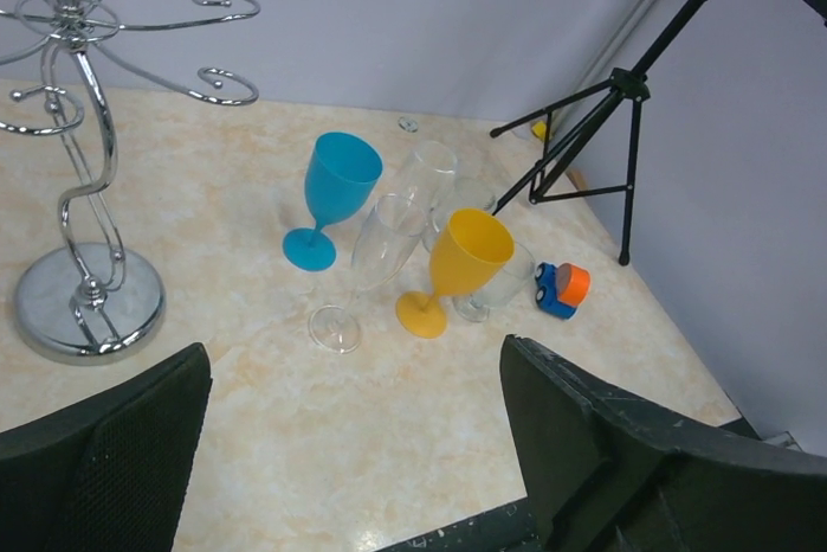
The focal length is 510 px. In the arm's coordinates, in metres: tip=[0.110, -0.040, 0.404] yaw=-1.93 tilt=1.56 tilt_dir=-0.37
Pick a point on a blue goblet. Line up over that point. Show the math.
Blue goblet: pixel (330, 177)
Where the gripper would land: below the image
Gap right in the image ≈ 0.043 m
Gap up in the image ≈ 0.364 m
Image right, in the arm's axes = (cos(yaw), sin(yaw)) = (cos(-1.93), sin(-1.93)) = (-0.352, -0.936)
Image up, in the arm's axes = (-sin(yaw), cos(yaw)) = (0.936, -0.352)
Move = gap right × image right + gap up × image up = 0.043 × (-0.352, -0.936) + 0.364 × (0.936, -0.352) = (0.326, -0.168) m
New position = tip + move = (0.110, -0.040) + (0.326, -0.168) = (0.436, -0.208) m
Distance to move = √(0.326² + (-0.168)²) = 0.367 m
Lined up to begin with (within 0.02 m)? 0.367 ≥ 0.02, so no
